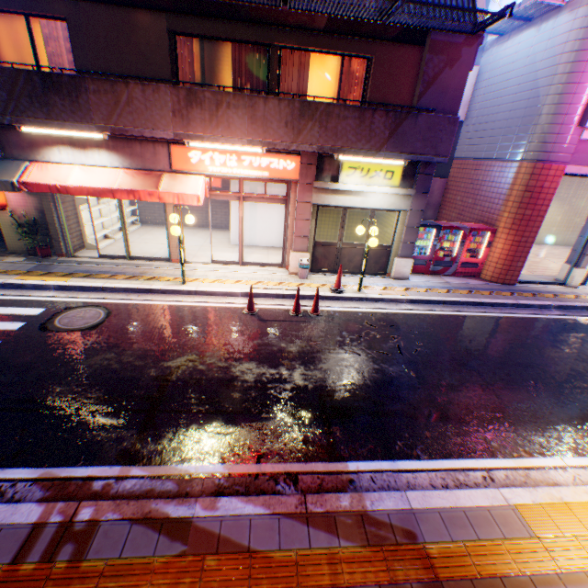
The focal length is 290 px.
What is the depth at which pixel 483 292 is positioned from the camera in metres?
11.0

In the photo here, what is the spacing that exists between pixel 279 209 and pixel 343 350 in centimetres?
827

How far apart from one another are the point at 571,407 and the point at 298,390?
566 centimetres

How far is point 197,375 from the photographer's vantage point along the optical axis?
19.8 ft

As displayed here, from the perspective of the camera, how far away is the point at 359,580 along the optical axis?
3.11 m

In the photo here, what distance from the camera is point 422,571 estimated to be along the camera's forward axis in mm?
3229

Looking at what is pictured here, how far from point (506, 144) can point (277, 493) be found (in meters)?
13.9

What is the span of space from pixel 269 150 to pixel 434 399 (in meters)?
8.28

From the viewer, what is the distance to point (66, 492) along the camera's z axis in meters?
3.84

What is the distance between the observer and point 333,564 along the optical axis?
3223 millimetres

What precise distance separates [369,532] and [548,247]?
902 inches

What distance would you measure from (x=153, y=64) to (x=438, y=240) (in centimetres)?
1111

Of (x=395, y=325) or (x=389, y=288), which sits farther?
(x=389, y=288)

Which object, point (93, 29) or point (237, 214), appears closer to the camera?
point (93, 29)

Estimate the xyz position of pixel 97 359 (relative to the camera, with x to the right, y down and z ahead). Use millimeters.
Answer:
(-4159, 1393, 6234)

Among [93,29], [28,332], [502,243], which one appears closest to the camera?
[28,332]

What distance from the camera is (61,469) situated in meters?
4.12

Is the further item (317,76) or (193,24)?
(317,76)

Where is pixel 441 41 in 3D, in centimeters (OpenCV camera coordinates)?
(388, -663, 773)

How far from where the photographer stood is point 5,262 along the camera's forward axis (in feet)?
32.7

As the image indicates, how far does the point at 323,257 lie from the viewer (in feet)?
36.4

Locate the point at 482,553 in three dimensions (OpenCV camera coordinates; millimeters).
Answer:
(2201, 3026, 3428)

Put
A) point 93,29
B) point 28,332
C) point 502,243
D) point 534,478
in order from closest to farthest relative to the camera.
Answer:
point 534,478
point 28,332
point 93,29
point 502,243
